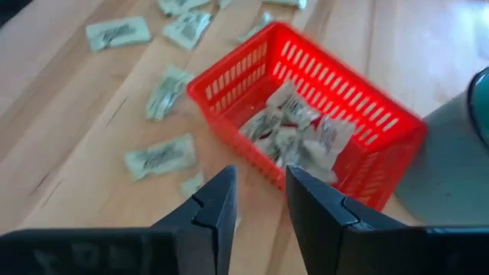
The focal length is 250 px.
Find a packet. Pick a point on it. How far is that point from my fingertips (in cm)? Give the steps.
Where the fingertips would meet: at (267, 179), depth ≈ 10.9 cm
Packet: at (121, 33), depth ≈ 26.0 cm
Forward = object depth − fingertip depth = 26.0 − 10.9 = 15.1 cm
Right of the fingertips ≈ -13.9 cm
Down from the fingertips ≈ -12.7 cm
Total distance = √(forward² + right² + down²) = √(15.1² + (-13.9)² + (-12.7)²) = 24.1 cm
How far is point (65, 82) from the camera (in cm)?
23.1
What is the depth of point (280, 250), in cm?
19.0
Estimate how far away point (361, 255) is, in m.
0.055
